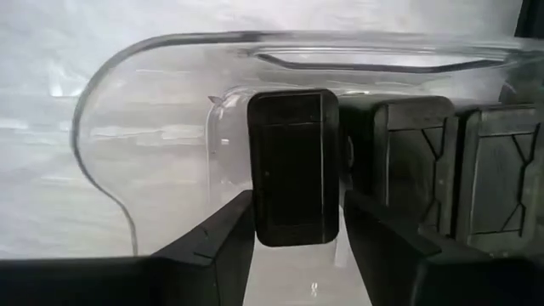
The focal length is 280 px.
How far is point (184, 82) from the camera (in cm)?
17.1
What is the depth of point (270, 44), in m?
0.167
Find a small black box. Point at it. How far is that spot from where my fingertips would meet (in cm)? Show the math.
Where the fingertips would meet: at (301, 200), depth: about 10.9 cm
Small black box: at (292, 166), depth: about 9.7 cm
Ahead = object depth - fingertip depth = 9.7 - 10.9 = -1.2 cm
Right of the fingertips: about -0.4 cm
Down from the fingertips: about -1.4 cm
Distance = sqrt(ahead^2 + right^2 + down^2) = sqrt((-1.2)^2 + (-0.4)^2 + (-1.4)^2) = 1.9 cm
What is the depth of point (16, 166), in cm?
18.2
